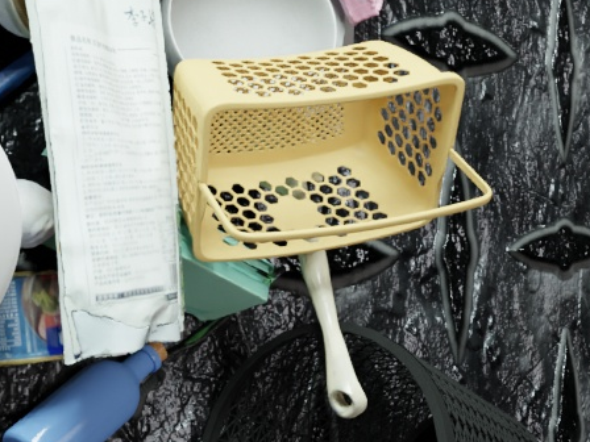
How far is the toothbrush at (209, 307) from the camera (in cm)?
92.9
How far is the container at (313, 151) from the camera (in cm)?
80.5
